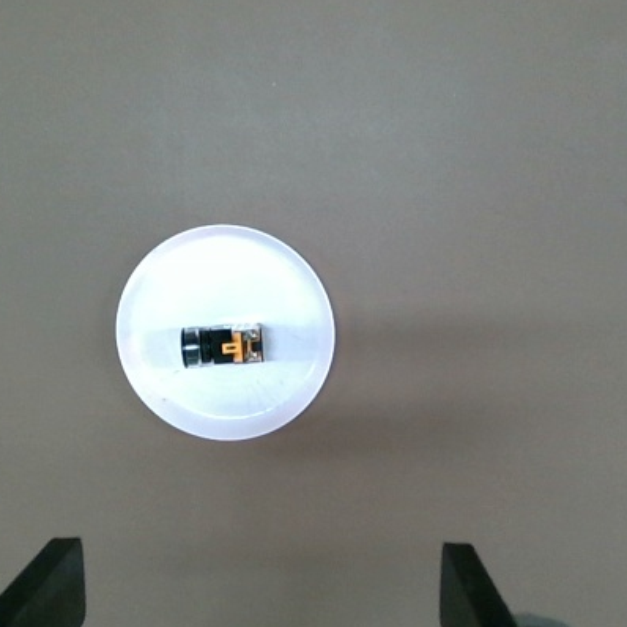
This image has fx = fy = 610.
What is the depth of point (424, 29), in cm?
48.5
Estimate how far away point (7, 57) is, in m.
0.50
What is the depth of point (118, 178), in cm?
51.2
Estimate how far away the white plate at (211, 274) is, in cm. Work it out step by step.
True size ≈ 18.6 cm
Opposite edges: (117, 333), (333, 333)
Apparent size = 333 - 117 = 216 px
Depth = focal length × true size / apparent size = 610 × 18.6 / 216 = 52.5 cm
